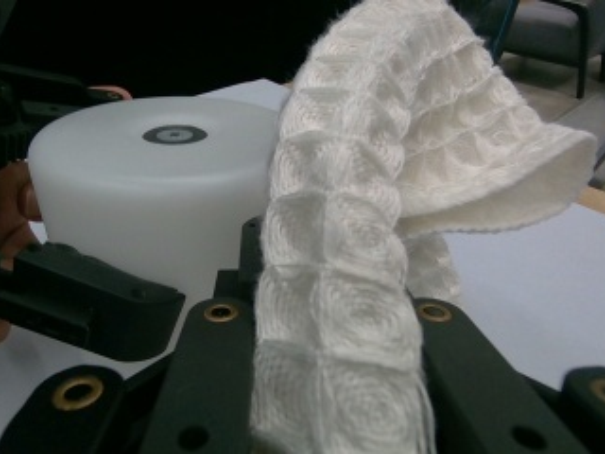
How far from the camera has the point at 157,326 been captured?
4.16 inches

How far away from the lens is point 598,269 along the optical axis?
30.7 cm

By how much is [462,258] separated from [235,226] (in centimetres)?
23.5

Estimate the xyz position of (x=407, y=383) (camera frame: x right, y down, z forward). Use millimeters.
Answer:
(15, 23, 62)

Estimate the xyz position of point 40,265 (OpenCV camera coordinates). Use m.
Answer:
(-0.063, 0.009, 0.094)

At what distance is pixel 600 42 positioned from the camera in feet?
9.275

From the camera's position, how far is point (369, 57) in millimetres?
90

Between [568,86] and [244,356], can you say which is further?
[568,86]

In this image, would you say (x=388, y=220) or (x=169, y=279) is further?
(x=169, y=279)

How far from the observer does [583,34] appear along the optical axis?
2.708m

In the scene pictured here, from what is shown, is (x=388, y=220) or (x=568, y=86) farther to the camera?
(x=568, y=86)

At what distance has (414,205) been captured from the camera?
0.128 metres

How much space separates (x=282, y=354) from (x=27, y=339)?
0.725 ft

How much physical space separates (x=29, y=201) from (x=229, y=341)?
0.142 meters

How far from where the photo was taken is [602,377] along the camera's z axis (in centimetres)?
6.4

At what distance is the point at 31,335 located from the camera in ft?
0.726
